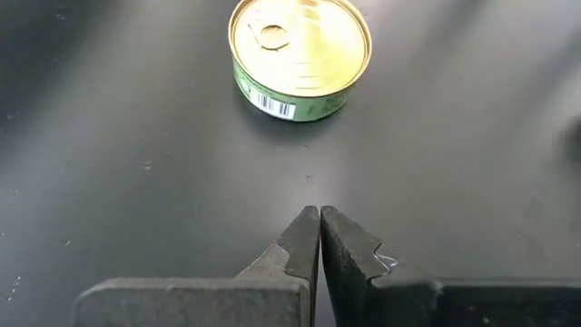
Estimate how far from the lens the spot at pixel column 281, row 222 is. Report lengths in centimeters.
About 17.3 cm from the camera.
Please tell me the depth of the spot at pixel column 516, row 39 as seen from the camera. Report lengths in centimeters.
Estimated at 24.8 cm.
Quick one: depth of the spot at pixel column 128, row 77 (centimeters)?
The spot at pixel column 128, row 77 sits about 18.9 cm away.
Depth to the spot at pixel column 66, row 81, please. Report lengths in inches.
7.2 in from the camera.
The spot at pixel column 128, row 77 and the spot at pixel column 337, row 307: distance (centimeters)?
The distance is about 18.8 cm.
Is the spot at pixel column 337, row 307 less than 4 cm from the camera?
no
